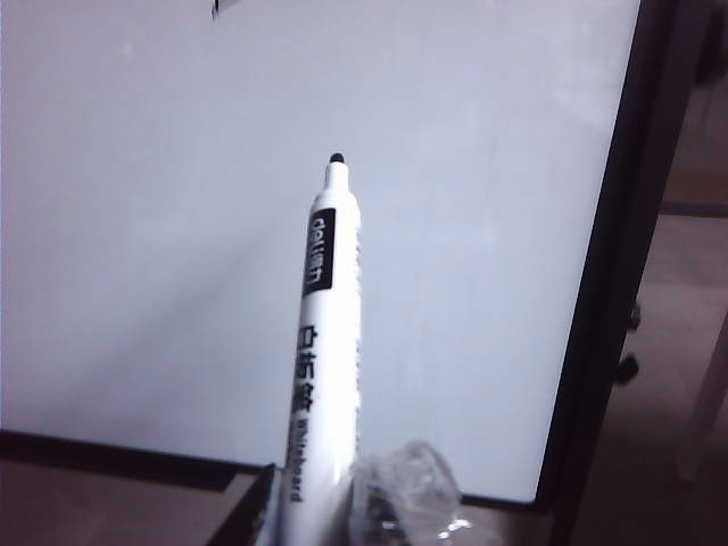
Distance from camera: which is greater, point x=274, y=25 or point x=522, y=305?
Point x=522, y=305.

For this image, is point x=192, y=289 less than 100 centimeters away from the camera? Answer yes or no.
Yes.

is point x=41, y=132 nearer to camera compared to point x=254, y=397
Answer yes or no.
Yes.

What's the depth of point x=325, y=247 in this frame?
13.2 centimeters.

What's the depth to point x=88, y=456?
56.9 centimeters.

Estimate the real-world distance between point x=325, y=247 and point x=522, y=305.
32.3 centimeters.

